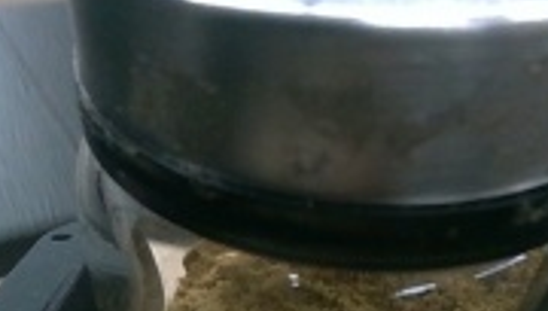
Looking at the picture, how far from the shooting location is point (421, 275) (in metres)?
0.054

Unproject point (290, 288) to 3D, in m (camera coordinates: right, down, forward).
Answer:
(0.001, 0.011, 0.055)

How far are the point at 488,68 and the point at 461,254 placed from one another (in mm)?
16

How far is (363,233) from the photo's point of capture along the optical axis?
51mm

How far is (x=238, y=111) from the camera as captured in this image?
1.89 inches

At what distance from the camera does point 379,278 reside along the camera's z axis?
5.4cm

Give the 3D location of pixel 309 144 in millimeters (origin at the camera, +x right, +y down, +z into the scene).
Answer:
(3, -1, 48)

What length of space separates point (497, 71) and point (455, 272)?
0.059 ft

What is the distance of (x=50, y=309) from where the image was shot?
7.2 cm

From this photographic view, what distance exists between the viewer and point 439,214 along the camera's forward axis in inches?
1.99

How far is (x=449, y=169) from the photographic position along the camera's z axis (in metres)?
0.049

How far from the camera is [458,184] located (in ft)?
0.163

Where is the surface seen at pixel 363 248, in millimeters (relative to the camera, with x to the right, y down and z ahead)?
(7, 7, 52)

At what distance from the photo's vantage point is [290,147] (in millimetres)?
48
